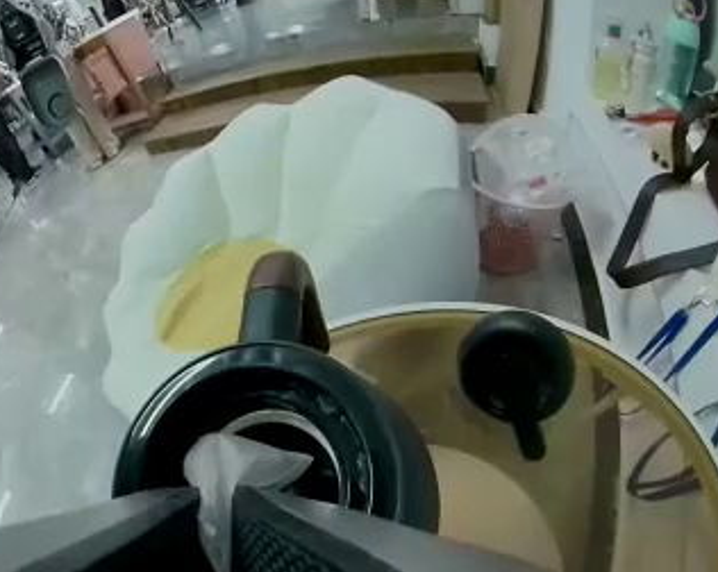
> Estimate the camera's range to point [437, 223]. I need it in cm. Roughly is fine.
50
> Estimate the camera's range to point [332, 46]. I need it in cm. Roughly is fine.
176
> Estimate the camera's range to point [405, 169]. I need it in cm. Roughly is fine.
55
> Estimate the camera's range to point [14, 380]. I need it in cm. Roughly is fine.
82
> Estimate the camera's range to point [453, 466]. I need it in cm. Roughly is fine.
47
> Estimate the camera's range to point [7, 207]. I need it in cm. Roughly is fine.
179
